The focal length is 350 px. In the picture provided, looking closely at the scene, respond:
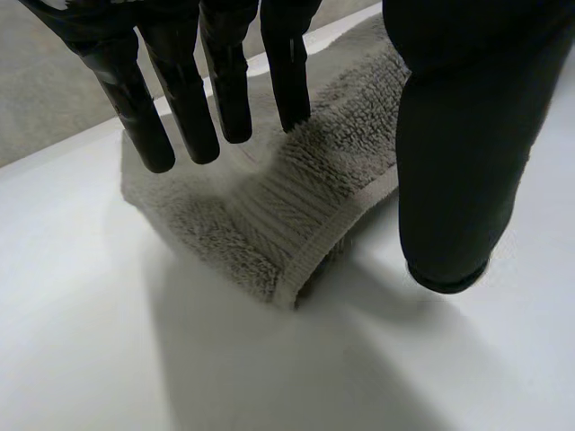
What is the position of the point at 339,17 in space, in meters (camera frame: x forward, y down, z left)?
(0.757, -0.435, -0.110)

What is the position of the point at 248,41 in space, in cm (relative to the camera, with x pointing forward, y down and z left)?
(69.7, -35.2, 7.9)

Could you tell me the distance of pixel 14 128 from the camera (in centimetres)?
59.2

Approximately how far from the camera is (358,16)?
0.747 metres

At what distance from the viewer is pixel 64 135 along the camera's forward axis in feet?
2.047

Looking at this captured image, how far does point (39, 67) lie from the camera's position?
0.575 metres

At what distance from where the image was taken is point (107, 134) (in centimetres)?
60.1

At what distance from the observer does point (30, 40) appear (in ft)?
1.828

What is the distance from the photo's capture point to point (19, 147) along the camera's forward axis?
1.985ft

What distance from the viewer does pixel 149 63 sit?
2.089ft
